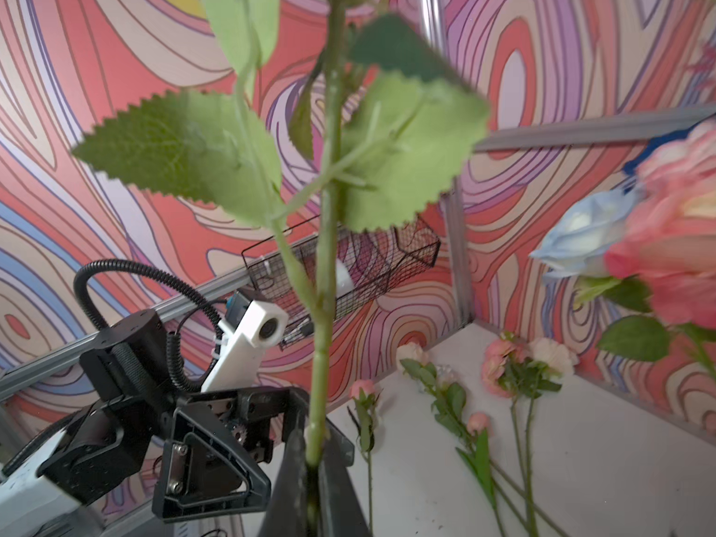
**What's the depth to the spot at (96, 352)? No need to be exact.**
23 centimetres

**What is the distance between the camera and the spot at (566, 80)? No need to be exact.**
59 centimetres

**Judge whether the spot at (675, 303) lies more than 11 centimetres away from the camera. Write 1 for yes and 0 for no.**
1

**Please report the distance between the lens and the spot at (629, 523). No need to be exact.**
50 centimetres

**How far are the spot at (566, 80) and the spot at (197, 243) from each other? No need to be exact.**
70 centimetres

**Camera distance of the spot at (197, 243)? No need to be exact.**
57 centimetres

